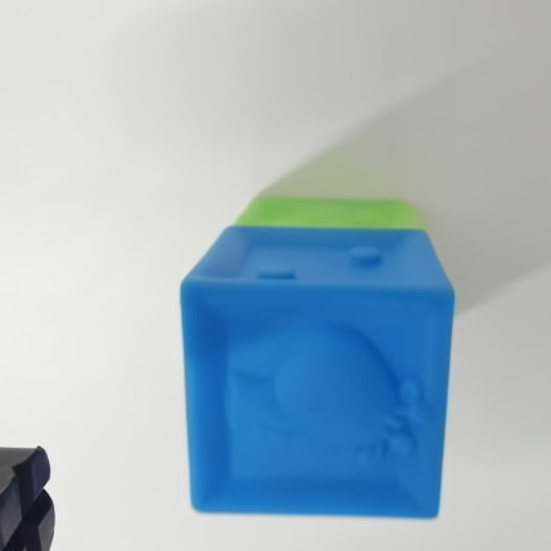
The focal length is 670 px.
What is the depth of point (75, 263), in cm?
23.8
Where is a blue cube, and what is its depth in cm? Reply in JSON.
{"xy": [317, 329], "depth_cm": 13.7}
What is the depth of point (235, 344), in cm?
13.7
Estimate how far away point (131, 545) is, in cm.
27.4
